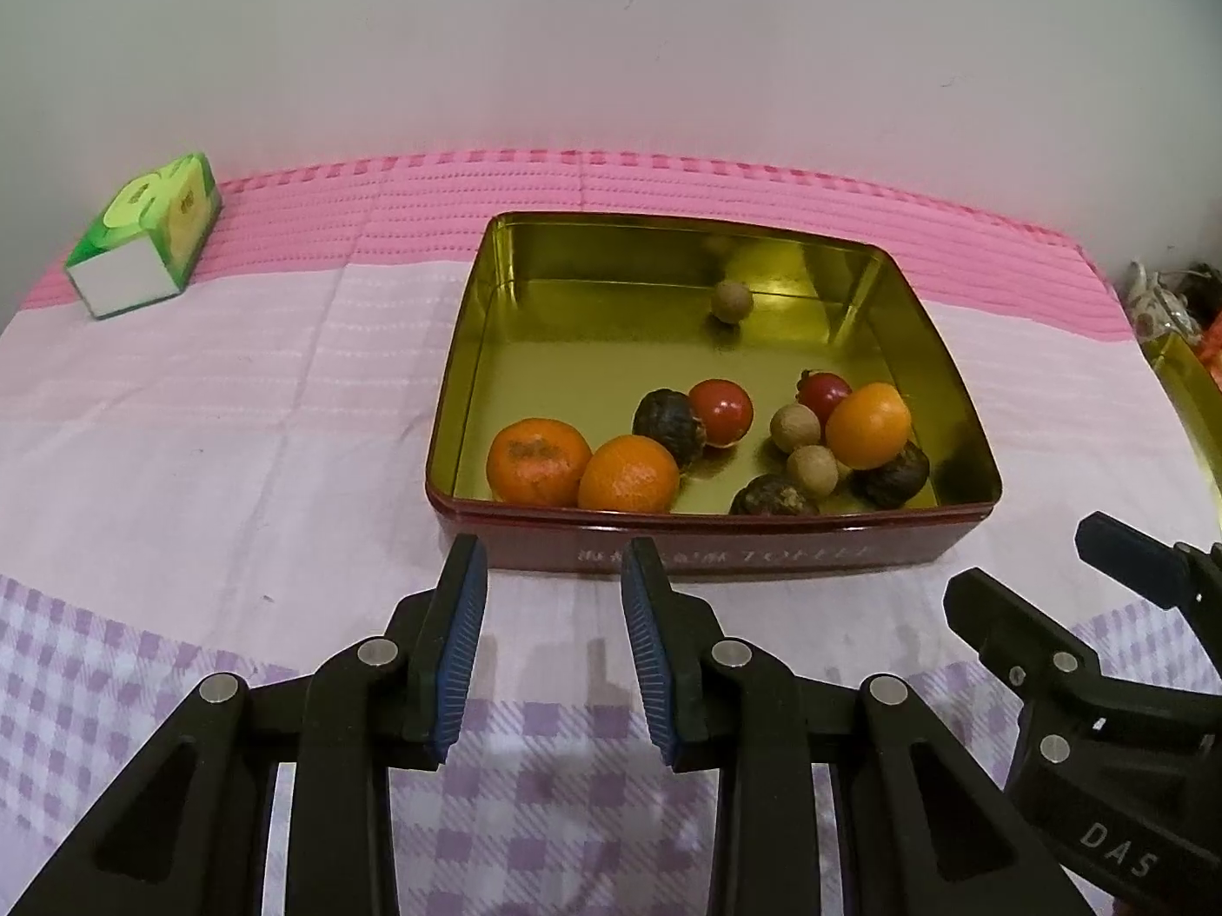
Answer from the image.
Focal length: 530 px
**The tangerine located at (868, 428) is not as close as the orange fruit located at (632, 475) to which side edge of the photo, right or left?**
Left

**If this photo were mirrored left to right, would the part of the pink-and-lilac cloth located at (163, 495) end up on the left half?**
No

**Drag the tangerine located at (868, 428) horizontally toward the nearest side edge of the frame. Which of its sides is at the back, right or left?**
Left

